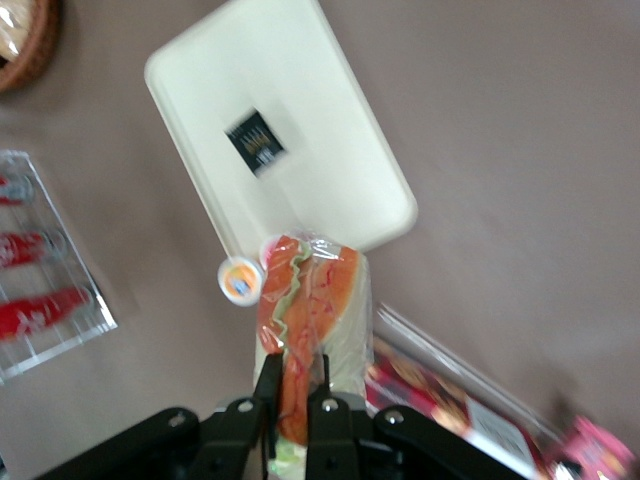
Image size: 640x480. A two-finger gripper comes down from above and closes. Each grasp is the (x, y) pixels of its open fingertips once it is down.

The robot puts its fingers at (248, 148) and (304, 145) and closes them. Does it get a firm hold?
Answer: No

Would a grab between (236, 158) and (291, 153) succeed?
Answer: Yes

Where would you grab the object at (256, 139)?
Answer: [[237, 159], [278, 124]]

